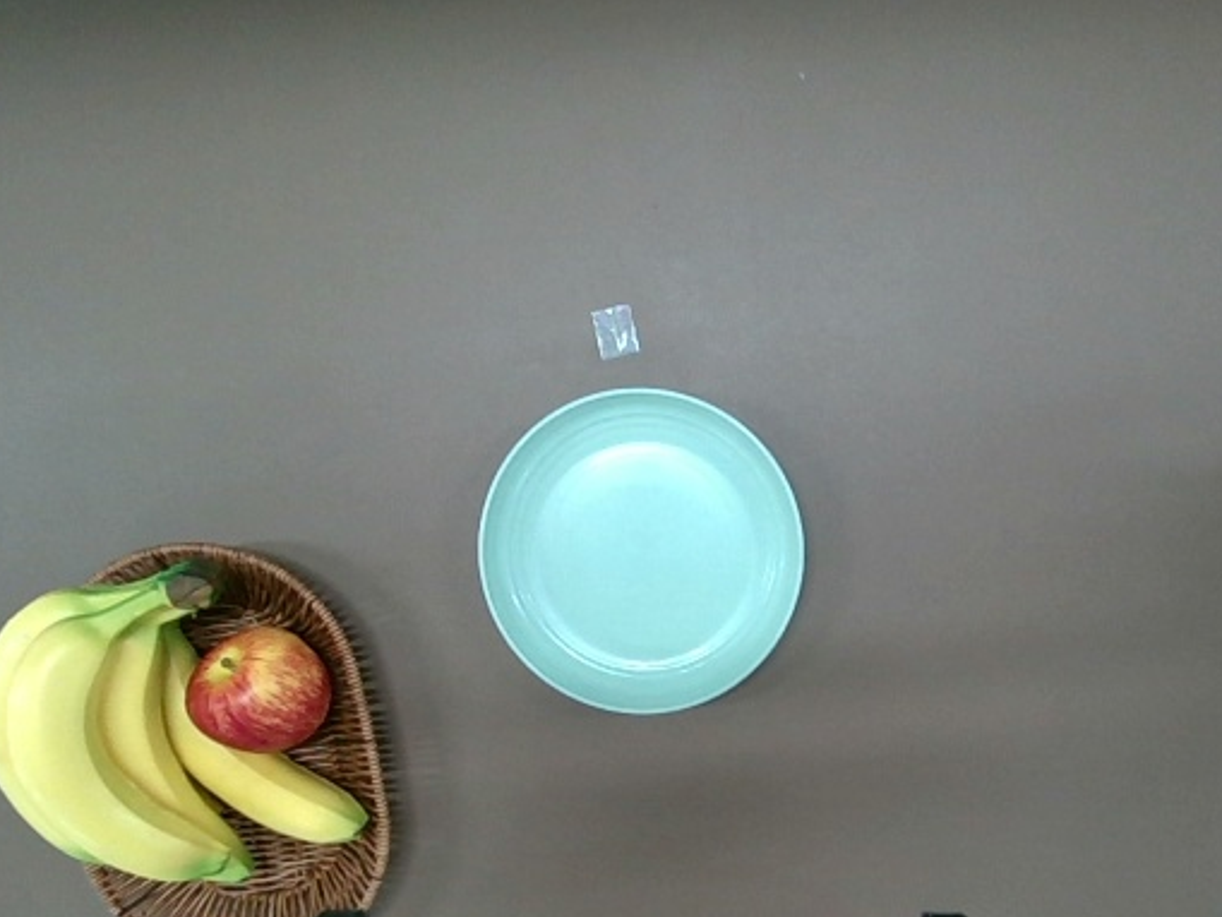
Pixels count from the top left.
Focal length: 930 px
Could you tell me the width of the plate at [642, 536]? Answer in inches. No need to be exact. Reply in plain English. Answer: I'd put it at 8 inches.
